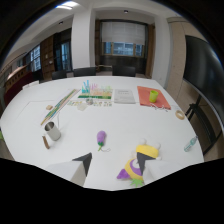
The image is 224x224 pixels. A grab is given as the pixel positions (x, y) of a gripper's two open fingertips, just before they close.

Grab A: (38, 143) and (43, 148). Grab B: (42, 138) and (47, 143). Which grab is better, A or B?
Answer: B

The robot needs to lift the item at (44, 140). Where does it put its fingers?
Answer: [[41, 143], [50, 137]]

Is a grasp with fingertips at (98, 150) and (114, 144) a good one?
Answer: No

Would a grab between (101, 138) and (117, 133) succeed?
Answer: No

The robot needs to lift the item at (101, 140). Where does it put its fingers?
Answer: [[94, 139], [106, 141]]

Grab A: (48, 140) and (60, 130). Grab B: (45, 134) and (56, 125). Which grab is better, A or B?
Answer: B

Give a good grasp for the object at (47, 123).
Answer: [[45, 134], [57, 125]]

